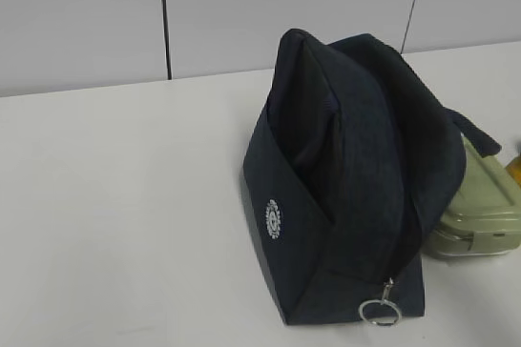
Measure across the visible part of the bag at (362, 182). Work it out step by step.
Real size: about 21.3 cm
Edges: (319, 323), (401, 58)
Size in pixels = sqrt((401 - 319)^2 + (323 - 58)^2) = 277 px
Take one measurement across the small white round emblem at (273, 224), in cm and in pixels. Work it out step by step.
Real size: about 3.3 cm
Edges: (273, 200), (273, 238)
Size in pixels = 238 - 200 = 38 px
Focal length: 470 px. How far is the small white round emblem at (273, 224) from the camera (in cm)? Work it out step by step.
Distance from the camera = focal length * real size / size in pixels = 470 * 3.3 / 38 = 40.8 cm
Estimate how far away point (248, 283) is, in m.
0.413
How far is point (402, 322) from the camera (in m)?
0.386
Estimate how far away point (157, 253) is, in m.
0.440
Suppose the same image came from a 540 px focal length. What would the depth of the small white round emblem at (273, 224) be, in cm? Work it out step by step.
Distance from the camera = focal length * real size / size in pixels = 540 * 3.3 / 38 = 46.9 cm
